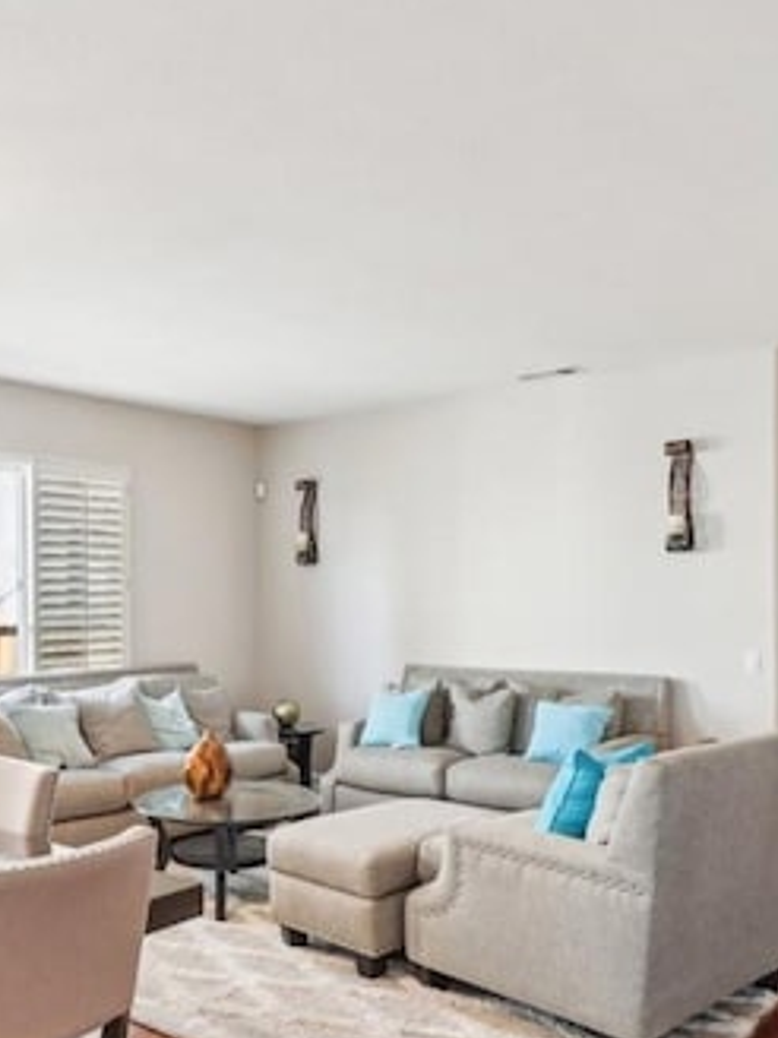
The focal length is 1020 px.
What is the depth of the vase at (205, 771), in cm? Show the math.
Endpoints: (208, 731), (208, 802)
True size ~ 33.5 cm
Size in pixels = 802 - 731 = 71 px
Distance from the camera = focal length * true size / size in pixels = 1020 * 33.5 / 71 = 481.3 cm
